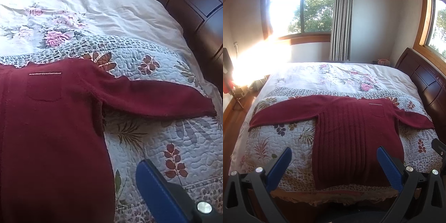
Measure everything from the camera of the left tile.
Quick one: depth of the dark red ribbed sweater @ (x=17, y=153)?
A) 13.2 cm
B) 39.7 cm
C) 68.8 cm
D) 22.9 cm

B

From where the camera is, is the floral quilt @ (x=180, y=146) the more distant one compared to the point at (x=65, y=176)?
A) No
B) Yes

B

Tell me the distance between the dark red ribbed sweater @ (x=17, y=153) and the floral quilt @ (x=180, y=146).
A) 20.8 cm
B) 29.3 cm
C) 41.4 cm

C

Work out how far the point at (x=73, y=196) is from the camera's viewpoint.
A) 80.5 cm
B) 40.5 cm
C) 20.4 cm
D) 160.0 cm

B

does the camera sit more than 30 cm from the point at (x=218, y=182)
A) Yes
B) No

A

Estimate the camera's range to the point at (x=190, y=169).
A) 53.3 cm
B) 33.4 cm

A

